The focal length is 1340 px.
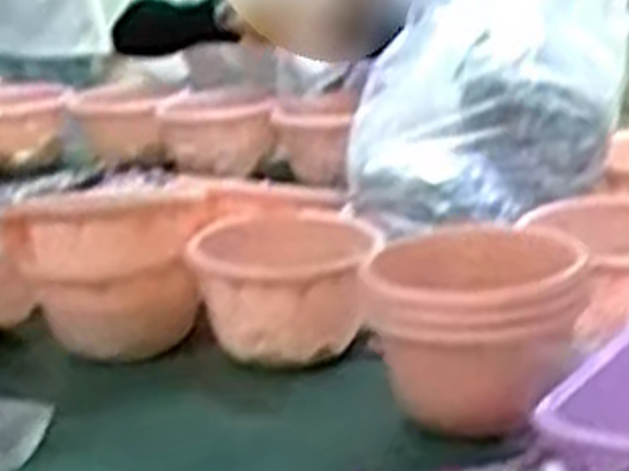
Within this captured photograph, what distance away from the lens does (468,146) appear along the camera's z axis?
1.07 m

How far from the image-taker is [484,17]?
1139 mm

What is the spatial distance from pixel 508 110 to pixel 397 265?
0.758 ft

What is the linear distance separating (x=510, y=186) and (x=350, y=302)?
0.16 metres

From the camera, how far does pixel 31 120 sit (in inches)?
64.98

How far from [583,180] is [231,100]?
2.128 feet

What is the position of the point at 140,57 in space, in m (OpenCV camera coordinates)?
(-0.222, -0.228, 1.735)

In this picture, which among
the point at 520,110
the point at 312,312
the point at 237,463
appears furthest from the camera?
the point at 520,110

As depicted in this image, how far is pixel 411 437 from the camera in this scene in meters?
0.90

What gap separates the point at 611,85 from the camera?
111.3 cm

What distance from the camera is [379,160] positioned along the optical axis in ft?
3.69

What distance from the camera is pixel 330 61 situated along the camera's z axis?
1.70 metres

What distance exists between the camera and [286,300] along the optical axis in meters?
0.95

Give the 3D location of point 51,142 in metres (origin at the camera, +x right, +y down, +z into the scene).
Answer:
(-0.329, -0.117, 1.702)

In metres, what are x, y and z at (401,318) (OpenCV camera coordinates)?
(0.058, 0.056, 0.896)

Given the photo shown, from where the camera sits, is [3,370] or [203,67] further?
[203,67]

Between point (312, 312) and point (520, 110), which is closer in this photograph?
point (312, 312)

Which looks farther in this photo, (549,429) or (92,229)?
(92,229)

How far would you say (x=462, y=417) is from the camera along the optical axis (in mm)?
868

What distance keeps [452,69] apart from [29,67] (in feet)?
4.46

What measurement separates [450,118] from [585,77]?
0.394 feet

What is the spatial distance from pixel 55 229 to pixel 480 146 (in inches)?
13.34

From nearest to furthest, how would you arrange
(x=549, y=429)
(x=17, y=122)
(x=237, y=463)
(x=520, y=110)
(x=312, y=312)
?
1. (x=549, y=429)
2. (x=237, y=463)
3. (x=312, y=312)
4. (x=520, y=110)
5. (x=17, y=122)
